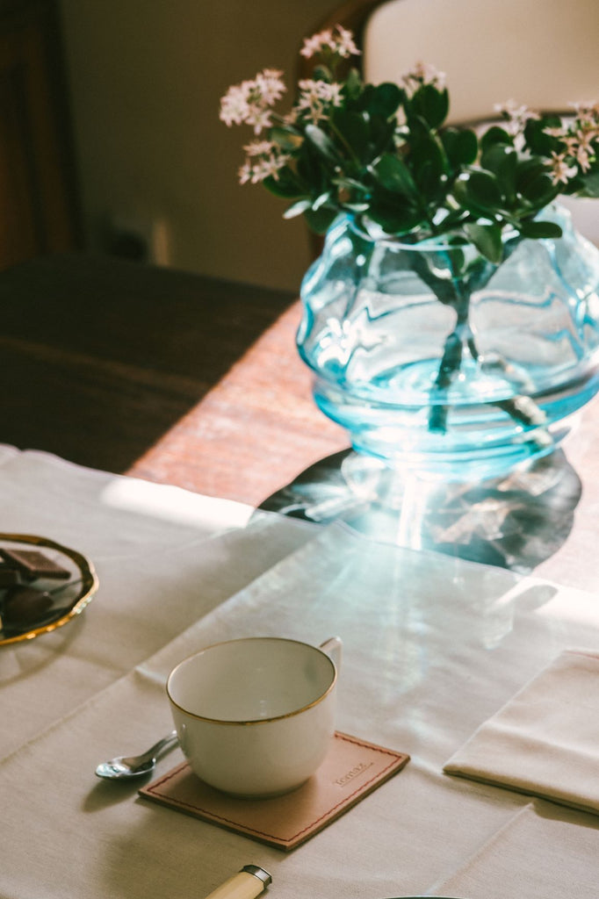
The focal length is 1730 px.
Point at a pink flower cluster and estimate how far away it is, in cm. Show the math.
Pixel: (575, 142)
Edge pixels: (560, 183), (591, 103)
Size in the image = sqrt((591 - 560)^2 + (183 - 103)^2) = 86 px
Real size ≈ 5.5 cm
Depth = focal length * real size / size in the image = 1730 * 5.5 / 86 = 110.6 cm
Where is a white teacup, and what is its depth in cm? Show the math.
Pixel: (256, 712)
Edge pixels: (181, 744), (335, 678)
Size in the image = sqrt((335 - 181)^2 + (744 - 678)^2) = 168 px
Real size ≈ 8.8 cm
Depth = focal length * real size / size in the image = 1730 * 8.8 / 168 = 90.6 cm
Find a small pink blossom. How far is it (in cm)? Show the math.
Pixel: (253, 101)
Edge pixels: (225, 123), (281, 74)
Size in the image = sqrt((281 - 225)^2 + (123 - 74)^2) = 74 px
Real size ≈ 5.0 cm
Depth = focal length * real size / size in the image = 1730 * 5.0 / 74 = 116.9 cm
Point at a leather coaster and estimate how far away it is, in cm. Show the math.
Pixel: (291, 808)
Edge pixels: (140, 794), (407, 761)
Size in the image = sqrt((407 - 140)^2 + (794 - 761)^2) = 269 px
Real size ≈ 13.8 cm
Depth = focal length * real size / size in the image = 1730 * 13.8 / 269 = 88.8 cm
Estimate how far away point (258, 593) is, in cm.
107.4
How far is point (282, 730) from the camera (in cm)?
86.0
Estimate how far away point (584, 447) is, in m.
1.251
